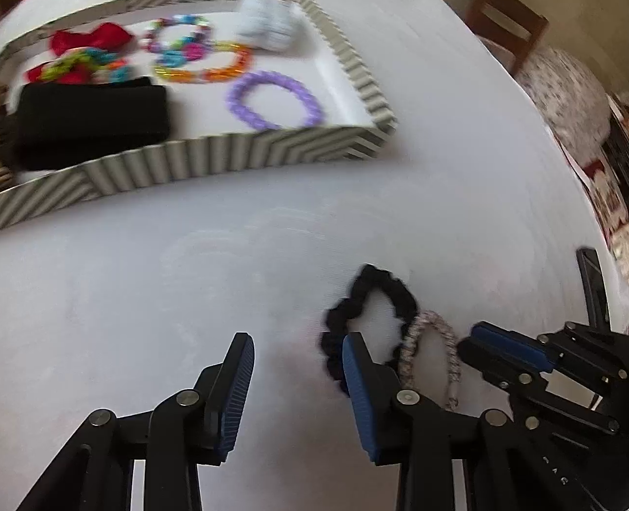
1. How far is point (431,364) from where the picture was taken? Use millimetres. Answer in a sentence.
The camera is separated from point (431,364) by 164 millimetres.
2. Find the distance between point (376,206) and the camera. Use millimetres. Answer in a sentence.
The distance between the lens and point (376,206) is 189 millimetres.
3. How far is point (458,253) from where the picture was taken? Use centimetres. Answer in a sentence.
From the viewpoint of this photo, point (458,253) is 19.8 centimetres away.
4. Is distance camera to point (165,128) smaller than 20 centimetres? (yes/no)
Yes
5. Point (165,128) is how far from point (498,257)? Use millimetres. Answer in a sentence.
The straight-line distance between point (498,257) and point (165,128) is 257 millimetres.
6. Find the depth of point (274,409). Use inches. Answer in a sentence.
The distance from the camera to point (274,409) is 5.2 inches.
